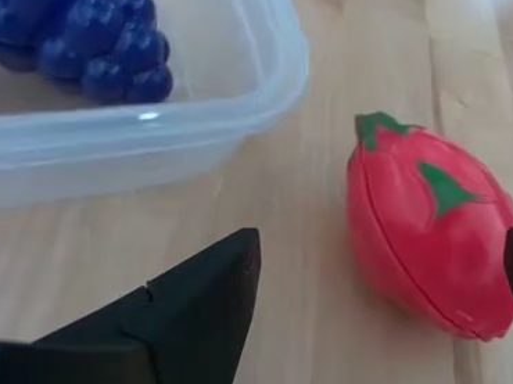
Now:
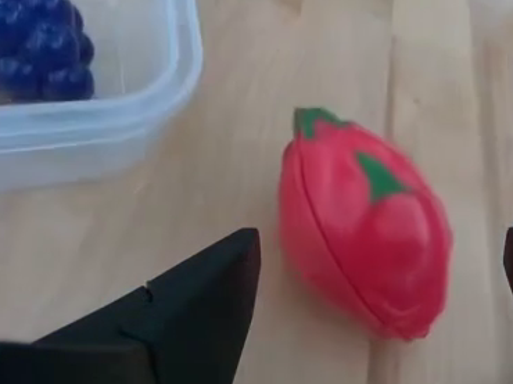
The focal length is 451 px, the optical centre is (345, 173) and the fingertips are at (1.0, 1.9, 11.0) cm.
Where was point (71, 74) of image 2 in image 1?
[155, 75]
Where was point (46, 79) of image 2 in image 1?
[131, 81]
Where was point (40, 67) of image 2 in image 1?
[128, 68]
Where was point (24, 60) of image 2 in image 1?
[113, 61]
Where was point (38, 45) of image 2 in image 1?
[126, 45]
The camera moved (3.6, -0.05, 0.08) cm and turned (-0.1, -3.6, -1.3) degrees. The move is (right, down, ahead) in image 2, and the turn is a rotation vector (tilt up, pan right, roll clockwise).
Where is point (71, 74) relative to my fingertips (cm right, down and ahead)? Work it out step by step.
Same point in image 1: (155, 75)
Lens distortion: small
With the camera's turn undone = (155, 75) rotated by (0.1, 3.6, 1.3) degrees = (190, 73)
Shift in x = 190 - 71 = 119 px
Pixels from centre = 190 - 345 = -155 px
Depth = (focal length * move right - pixels from centre * move ahead) / shift = (451 * 3.6 - (-155) * 0.08) / 119 = (1623.6 - (-12.4)) / 119 = 1636 / 119 = 13.7 cm
Right of the camera = (x - centre x) * depth / focal length = (71 - 345) * 13.7 / 451 = -8.3 cm
Down from the camera = (y - centre y) * depth / focal length = (74 - 173) * 13.7 / 451 = -3.0 cm
From the fingertips = (right, down, depth) - fingertips = (-8.3, -3.0, 13.7) - (1.0, 1.9, 11.0) = (-9.3, -4.9, 2.7) cm
Would the fingertips close on that exact spot? no
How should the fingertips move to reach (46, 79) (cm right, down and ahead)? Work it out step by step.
Same point in image 1: (131, 81)
Lens distortion: small
With the camera's turn undone = (131, 81) rotated by (0.1, 3.6, 1.3) degrees = (167, 78)
Shift in x = 167 - 46 = 121 px
Pixels from centre = 167 - 345 = -178 px
Depth = (focal length * move right - pixels from centre * move ahead) / shift = (451 * 3.6 - (-178) * 0.08) / 121 = (1623.6 - (-14.24)) / 121 = 1637.84 / 121 = 13.5 cm
Right of the camera: about -9.1 cm
Down from the camera: about -2.9 cm
From the fingertips = (right, down, depth) - fingertips = (-9.1, -2.9, 13.5) - (1.0, 1.9, 11.0) = (-10.1, -4.8, 2.5) cm
Would the fingertips close on that exact spot? no
